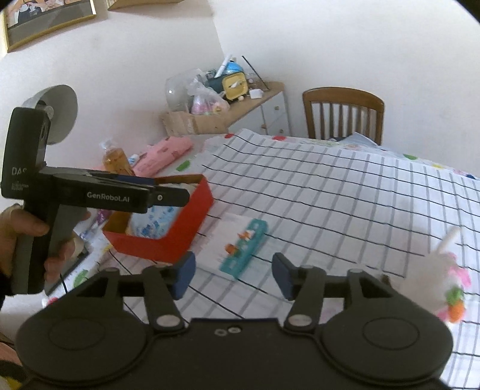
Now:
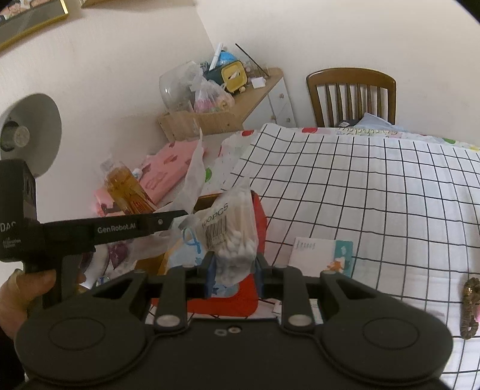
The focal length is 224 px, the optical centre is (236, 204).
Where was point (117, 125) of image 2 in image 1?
[125, 116]
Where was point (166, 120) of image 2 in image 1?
[167, 117]
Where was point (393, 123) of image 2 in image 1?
[379, 144]
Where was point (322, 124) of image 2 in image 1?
[314, 139]
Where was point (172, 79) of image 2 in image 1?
[177, 82]
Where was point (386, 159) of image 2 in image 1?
[334, 166]
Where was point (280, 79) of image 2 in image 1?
[279, 93]
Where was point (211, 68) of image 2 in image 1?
[216, 76]
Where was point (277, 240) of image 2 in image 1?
[215, 216]
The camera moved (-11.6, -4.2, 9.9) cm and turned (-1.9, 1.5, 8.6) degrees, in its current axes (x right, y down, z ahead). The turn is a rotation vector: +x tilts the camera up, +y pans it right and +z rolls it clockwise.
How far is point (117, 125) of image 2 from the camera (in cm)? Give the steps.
In image 1: (125, 116)
Lens distortion: too large to triangulate
Depth ~ 67.0 cm
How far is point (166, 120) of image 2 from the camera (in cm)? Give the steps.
In image 1: (167, 117)
Lens distortion: too large to triangulate
Depth ~ 77.6 cm
